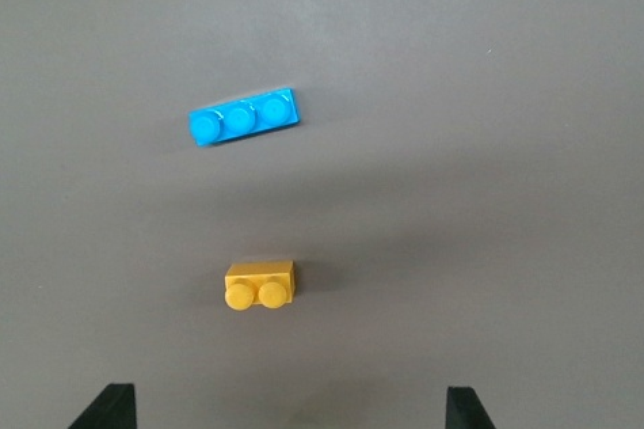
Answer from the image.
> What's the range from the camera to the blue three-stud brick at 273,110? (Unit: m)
Approx. 0.457 metres
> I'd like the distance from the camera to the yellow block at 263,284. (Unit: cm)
Approx. 49.7 centimetres
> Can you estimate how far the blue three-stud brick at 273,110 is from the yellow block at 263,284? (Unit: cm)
Approx. 16.3 centimetres
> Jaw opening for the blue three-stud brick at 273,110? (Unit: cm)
Approx. 3.3 centimetres
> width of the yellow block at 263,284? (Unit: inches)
Approx. 2.6 inches
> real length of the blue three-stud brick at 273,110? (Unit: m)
Approx. 0.096 metres
